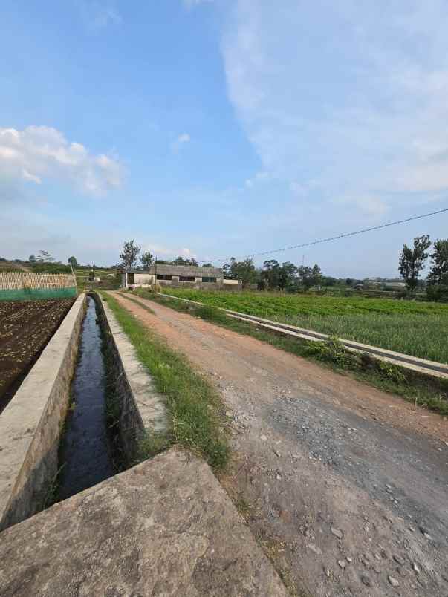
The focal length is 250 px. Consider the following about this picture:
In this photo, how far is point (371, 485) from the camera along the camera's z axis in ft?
7.75

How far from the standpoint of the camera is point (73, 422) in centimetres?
429

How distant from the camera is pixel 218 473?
234 centimetres

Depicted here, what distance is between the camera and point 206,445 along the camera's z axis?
8.23 feet

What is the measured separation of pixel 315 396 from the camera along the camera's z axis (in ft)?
14.1

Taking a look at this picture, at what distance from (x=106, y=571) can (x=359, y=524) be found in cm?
182

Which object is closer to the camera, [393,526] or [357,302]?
[393,526]

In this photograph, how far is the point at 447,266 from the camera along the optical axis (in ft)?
161

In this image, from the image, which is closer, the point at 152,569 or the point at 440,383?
the point at 152,569

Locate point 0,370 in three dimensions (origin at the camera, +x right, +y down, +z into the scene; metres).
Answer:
(-4.72, 1.51, 5.32)

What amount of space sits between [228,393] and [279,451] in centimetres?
147

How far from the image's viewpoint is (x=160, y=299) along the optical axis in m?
21.2

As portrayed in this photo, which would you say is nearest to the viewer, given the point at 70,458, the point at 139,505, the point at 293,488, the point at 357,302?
the point at 139,505

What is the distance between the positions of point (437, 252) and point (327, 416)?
205 ft

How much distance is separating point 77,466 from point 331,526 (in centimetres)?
312

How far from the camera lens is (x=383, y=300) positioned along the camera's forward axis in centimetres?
3616

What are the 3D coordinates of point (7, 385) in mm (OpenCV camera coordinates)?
(-4050, 1630, 4711)

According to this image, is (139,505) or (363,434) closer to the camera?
(139,505)

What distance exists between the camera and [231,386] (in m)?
4.46

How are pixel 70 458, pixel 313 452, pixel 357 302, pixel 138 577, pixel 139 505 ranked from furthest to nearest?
pixel 357 302, pixel 70 458, pixel 313 452, pixel 139 505, pixel 138 577

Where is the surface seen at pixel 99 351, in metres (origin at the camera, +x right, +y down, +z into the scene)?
(-4.04, 1.73, 8.21)

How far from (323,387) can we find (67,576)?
4.31m

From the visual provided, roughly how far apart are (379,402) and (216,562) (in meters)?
3.90
